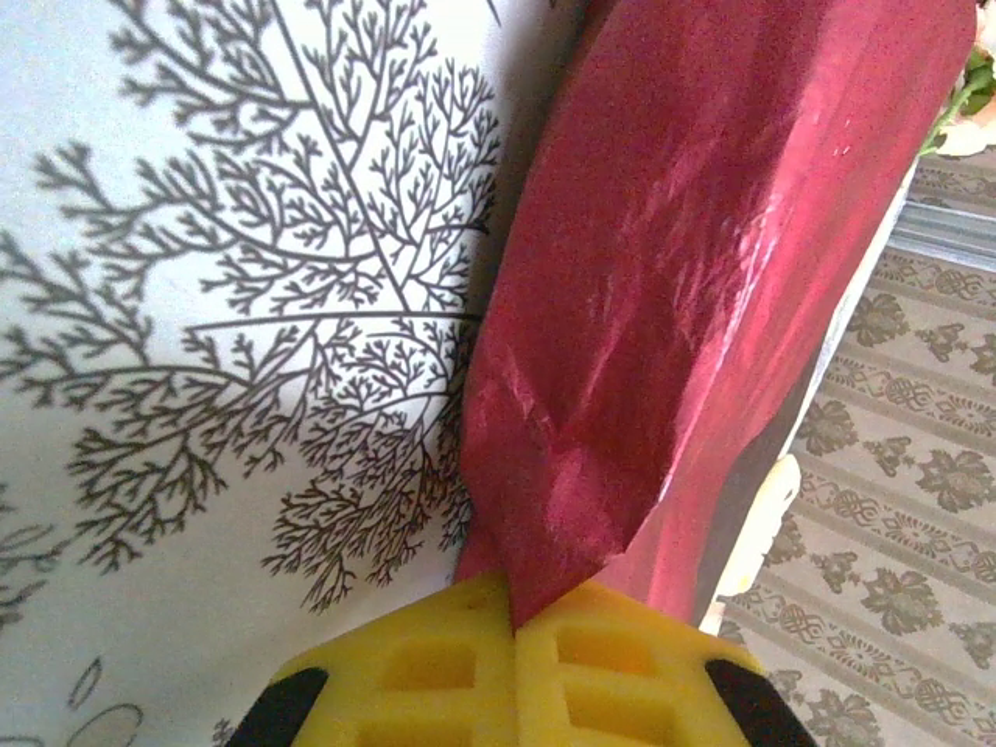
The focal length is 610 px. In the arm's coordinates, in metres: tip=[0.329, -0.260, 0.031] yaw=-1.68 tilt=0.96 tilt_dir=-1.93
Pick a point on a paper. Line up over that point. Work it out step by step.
Paper: at (701, 312)
Spot straight below the gripper: (440, 549)
Gap right in the image: about 0.015 m
Gap up in the image: about 0.049 m
Image right, in the arm's axes = (cos(yaw), sin(yaw)) = (cos(-1.68), sin(-1.68)) = (-0.109, -0.994)
Image up, in the arm's axes = (-sin(yaw), cos(yaw)) = (0.994, -0.109)
Move = gap right * image right + gap up * image up = 0.015 * (-0.109, -0.994) + 0.049 * (0.994, -0.109) = (0.047, -0.020) m
Target = tip + move = (0.329, -0.260) + (0.047, -0.020) = (0.376, -0.280) m
Length of the move = sqrt(0.047^2 + (-0.020)^2) = 0.051 m
Lined up before the move (within 0.02 m)? 0.051 >= 0.02, so no
